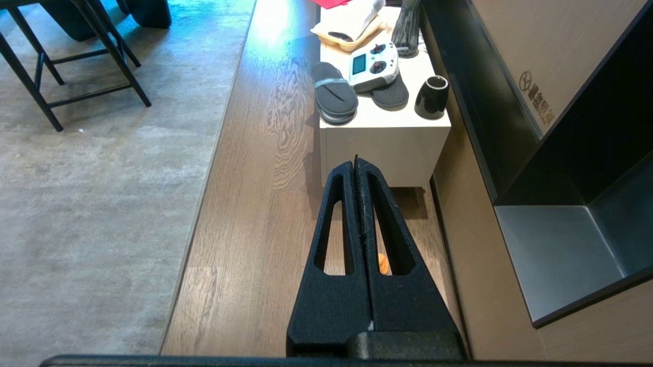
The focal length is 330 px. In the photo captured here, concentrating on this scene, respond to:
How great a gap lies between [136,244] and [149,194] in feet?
0.729

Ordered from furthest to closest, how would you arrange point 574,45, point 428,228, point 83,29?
point 83,29
point 428,228
point 574,45

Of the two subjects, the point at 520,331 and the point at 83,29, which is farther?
the point at 83,29

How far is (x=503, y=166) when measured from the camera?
804 millimetres

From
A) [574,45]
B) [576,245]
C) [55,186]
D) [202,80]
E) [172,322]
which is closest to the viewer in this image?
[574,45]

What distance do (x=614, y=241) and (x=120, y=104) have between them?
2.015m

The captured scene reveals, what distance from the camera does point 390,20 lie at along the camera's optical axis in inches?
51.04

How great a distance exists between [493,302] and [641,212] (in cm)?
40.1

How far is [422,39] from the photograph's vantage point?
48.94 inches

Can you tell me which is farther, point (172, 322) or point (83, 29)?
point (83, 29)

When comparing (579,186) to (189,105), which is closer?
(579,186)

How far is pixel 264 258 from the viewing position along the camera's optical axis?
3.743 ft

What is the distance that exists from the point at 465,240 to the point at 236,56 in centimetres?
157.7

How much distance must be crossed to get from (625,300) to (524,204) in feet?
1.220

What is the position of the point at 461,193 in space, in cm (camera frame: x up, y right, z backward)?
(-3.8, 42.6, -101.8)

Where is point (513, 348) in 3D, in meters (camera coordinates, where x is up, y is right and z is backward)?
(-0.380, 0.428, -0.726)

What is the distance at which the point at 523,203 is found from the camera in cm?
82.9

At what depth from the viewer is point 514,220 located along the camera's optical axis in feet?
2.651

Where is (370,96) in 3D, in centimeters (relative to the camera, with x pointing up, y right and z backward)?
(26.7, 14.2, -102.6)

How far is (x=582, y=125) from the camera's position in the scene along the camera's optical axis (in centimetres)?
62.7

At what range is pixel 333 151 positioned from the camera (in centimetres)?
103.5

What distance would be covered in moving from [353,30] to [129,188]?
1.075 m

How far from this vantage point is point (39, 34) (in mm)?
2051
